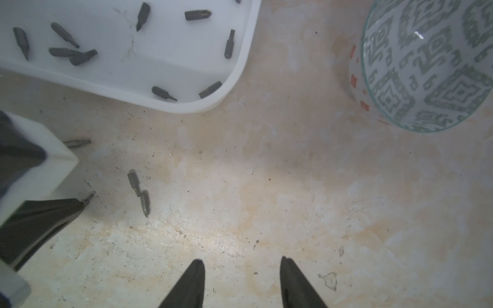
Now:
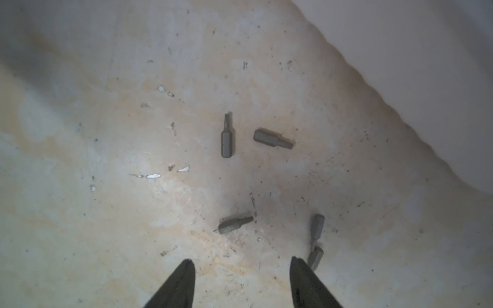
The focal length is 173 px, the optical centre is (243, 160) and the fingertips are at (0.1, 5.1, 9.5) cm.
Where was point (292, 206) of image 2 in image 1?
[113, 175]
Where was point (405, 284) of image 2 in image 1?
[215, 189]
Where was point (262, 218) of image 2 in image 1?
[100, 192]
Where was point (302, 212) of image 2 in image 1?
[122, 176]
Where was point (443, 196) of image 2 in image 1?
[198, 125]
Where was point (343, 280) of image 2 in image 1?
[174, 206]
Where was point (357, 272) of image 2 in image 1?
[179, 197]
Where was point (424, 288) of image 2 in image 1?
[228, 186]
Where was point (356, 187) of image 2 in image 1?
[144, 146]
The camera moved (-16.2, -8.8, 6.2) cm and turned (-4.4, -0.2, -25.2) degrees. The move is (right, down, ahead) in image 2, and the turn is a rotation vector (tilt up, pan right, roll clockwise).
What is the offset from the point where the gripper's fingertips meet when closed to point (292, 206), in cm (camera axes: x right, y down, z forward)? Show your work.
In image 1: (113, 175)
Lens distortion: small
Corrected for the turn = (113, 175) rotated by (4.4, 0.2, 25.2) degrees = (122, 105)
Disparity in x = 122 - 292 = -170 px
Pixels from centre = 122 - 243 = -121 px
Depth = (focal length · move right - pixels from centre · move ahead) / disparity = (173 · (-16.2) - (-121) · 6.2) / (-170) = (-2802.6 - (-750.2)) / (-170) = -2052.4 / (-170) = 12.1 cm
Right of the camera ≈ 3.4 cm
Down from the camera ≈ 3.0 cm
Offset = (right, down, depth) - fingertips = (3.4, 3.0, 12.1) - (0.1, 5.1, 9.5) = (3.3, -2.1, 2.6) cm
Would the fingertips close on that exact spot? no
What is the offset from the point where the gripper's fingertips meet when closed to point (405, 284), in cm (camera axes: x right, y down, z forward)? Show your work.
In image 1: (215, 189)
Lens distortion: small
Corrected for the turn = (215, 189) rotated by (4.4, 0.2, 25.2) degrees = (209, 162)
Disparity in x = 209 - 405 = -196 px
Pixels from centre = 209 - 243 = -34 px
Depth = (focal length · move right - pixels from centre · move ahead) / disparity = (173 · (-16.2) - (-34) · 6.2) / (-196) = (-2802.6 - (-210.8)) / (-196) = -2591.8 / (-196) = 13.2 cm
Right of the camera ≈ 12.4 cm
Down from the camera ≈ 8.8 cm
Offset = (right, down, depth) - fingertips = (12.4, 8.8, 13.2) - (0.1, 5.1, 9.5) = (12.3, 3.7, 3.7) cm
Would the fingertips close on that exact spot? no
